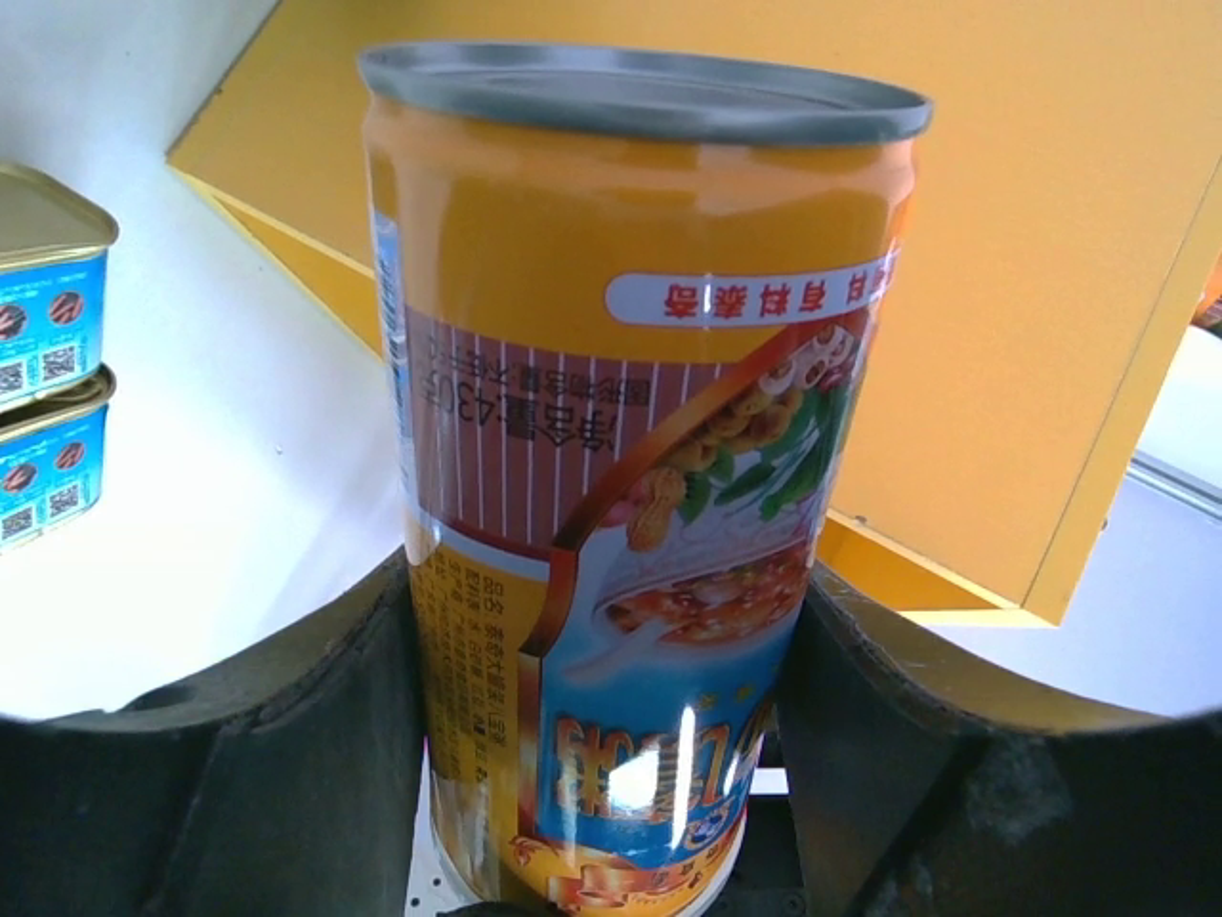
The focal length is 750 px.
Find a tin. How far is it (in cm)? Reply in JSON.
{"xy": [58, 237], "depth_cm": 20.1}
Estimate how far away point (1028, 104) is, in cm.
25.8
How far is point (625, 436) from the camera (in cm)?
7.5
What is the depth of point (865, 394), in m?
0.24
